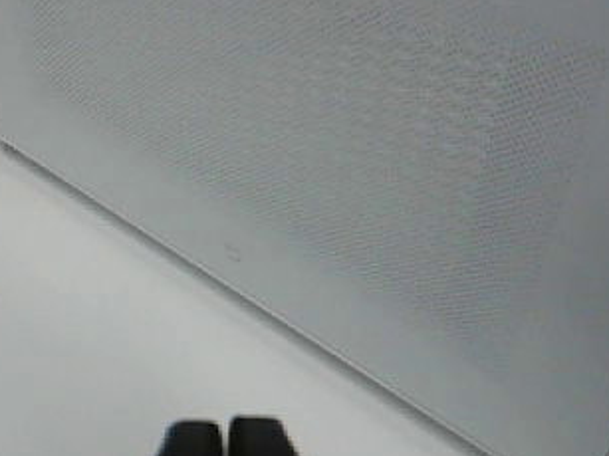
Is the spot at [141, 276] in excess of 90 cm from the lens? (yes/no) no
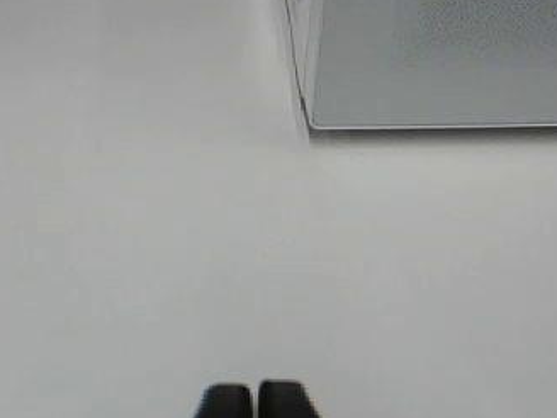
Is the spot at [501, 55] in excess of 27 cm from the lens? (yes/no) yes
